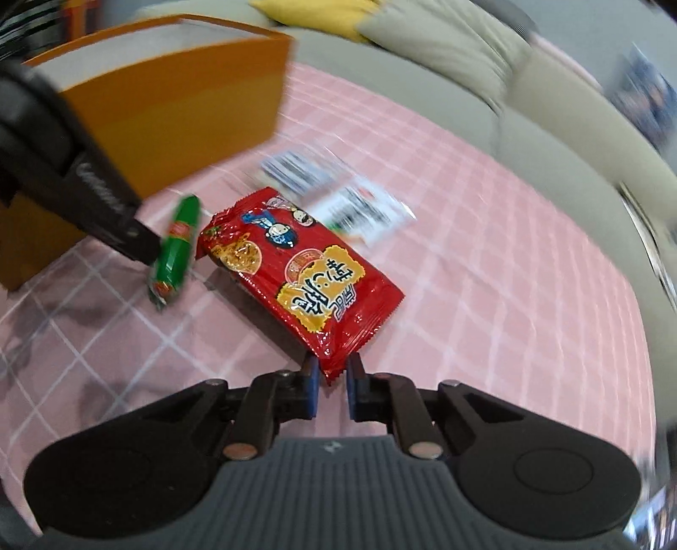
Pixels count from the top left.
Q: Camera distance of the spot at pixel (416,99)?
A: 20.1 in
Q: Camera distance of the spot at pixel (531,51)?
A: 27.2 in
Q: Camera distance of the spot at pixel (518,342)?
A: 9.1 in
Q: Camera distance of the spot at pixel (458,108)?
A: 22.1 in
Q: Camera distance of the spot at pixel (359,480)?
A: 1.9 in
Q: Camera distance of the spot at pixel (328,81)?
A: 17.7 in
